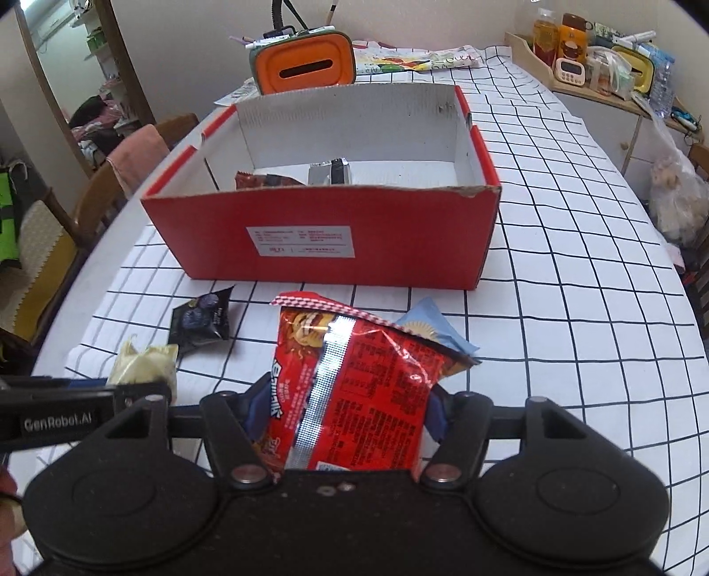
Query: Say the depth of the red box at (327, 231).
Result: 23.2cm
Query: Looking at this photo, would you say the gridded desk at (575, 275) is nearer to the camera than the red bag at (355, 389)? Yes or no?
Result: no
Query: Camera distance of pixel (239, 214)?
Result: 22.8cm
Query: Compare the depth of pixel (406, 220) and pixel (94, 268); which is closer to the camera?
Result: pixel (406, 220)
Query: Distance between the red box at (327, 231) and the gridded desk at (575, 275) please
Result: 23.7cm
Query: Length of the straight line joining pixel (332, 296) and the red bag at (355, 389)?
Result: 16.7cm
